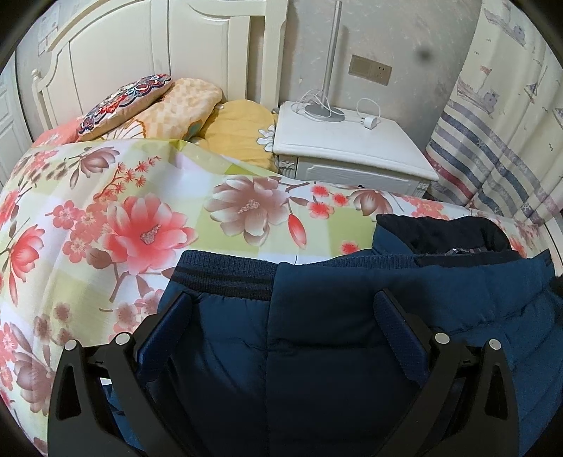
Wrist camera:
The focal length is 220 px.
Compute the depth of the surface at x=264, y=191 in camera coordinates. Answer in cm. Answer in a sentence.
The surface at x=264, y=191 appears at a camera distance of 20.3 cm.
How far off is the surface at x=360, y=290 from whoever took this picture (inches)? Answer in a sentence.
From where the picture was taken, the surface at x=360, y=290 is about 4.3 in away.
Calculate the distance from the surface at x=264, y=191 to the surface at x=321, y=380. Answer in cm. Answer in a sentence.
Going straight from the surface at x=264, y=191 to the surface at x=321, y=380 covers 16.4 cm.
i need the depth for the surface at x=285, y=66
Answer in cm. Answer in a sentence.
In this image, the depth of the surface at x=285, y=66 is roughly 64.4 cm.
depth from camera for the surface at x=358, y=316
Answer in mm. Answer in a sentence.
Along the camera's viewing axis, the surface at x=358, y=316 is 106 mm out.
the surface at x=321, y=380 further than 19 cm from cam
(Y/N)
N.
